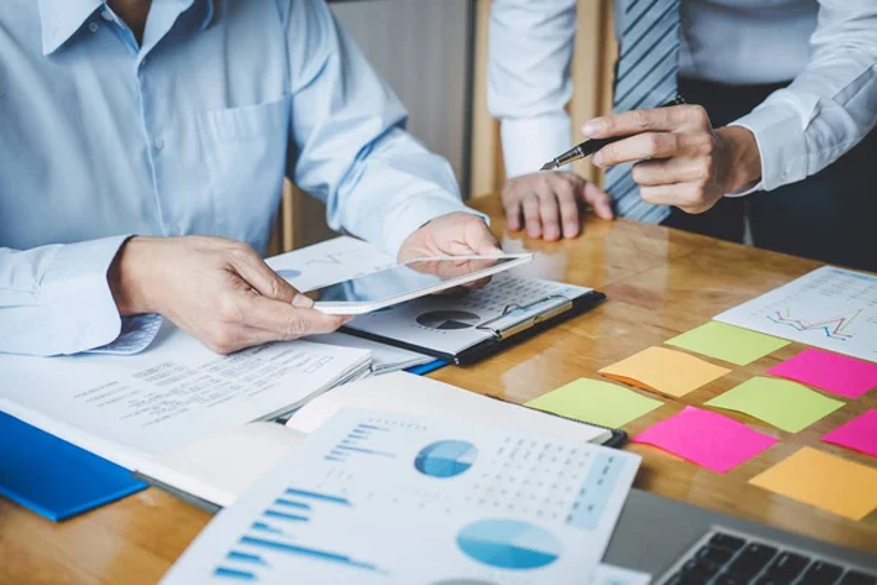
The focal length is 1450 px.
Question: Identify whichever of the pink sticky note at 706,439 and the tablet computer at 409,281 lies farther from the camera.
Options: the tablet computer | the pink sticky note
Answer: the tablet computer

